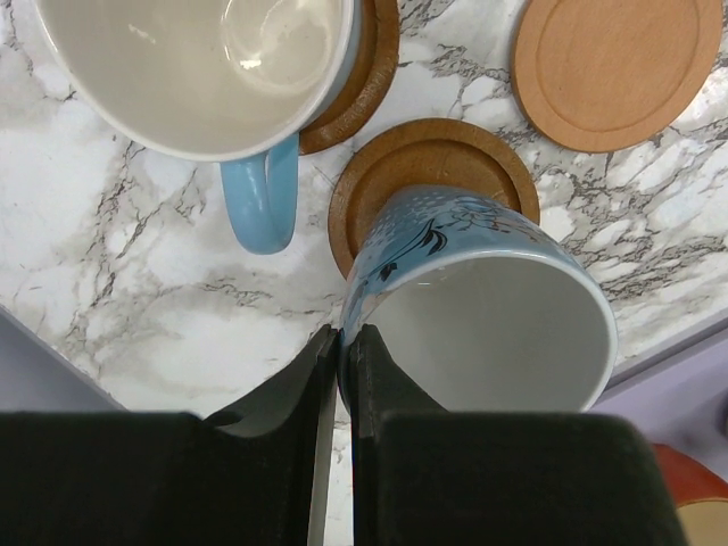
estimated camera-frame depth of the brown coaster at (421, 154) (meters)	0.221
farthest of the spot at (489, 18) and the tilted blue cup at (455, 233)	spot at (489, 18)
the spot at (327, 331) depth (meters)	0.135
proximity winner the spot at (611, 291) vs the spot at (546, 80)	spot at (546, 80)
